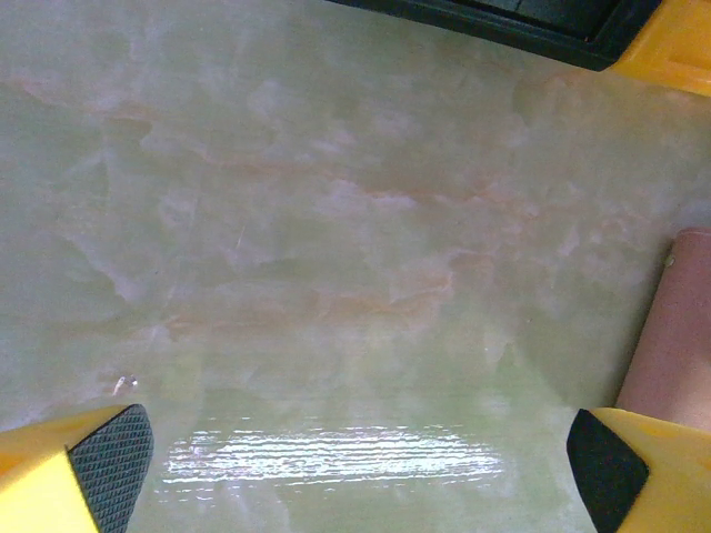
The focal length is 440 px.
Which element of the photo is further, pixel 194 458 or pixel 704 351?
pixel 704 351

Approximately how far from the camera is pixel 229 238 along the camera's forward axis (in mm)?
161

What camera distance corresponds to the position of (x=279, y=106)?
16.5 cm

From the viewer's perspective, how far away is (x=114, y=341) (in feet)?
0.503

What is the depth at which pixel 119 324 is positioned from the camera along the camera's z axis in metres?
0.153

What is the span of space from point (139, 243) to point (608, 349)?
205 millimetres

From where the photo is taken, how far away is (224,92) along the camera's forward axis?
0.160 meters

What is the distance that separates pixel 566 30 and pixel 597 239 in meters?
0.091

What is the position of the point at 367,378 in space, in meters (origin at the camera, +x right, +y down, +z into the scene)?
(0.005, 0.045, 0.175)

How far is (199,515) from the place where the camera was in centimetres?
16.1

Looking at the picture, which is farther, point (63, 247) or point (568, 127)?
point (568, 127)

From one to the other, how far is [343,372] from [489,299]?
0.227ft

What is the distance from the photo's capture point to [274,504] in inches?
6.58

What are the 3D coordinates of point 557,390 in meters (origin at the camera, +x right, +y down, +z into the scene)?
(0.090, 0.056, 0.195)

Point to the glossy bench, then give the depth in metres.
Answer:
[333,222], 0.170 metres

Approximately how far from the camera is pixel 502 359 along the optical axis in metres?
0.188

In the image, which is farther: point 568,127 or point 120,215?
point 568,127
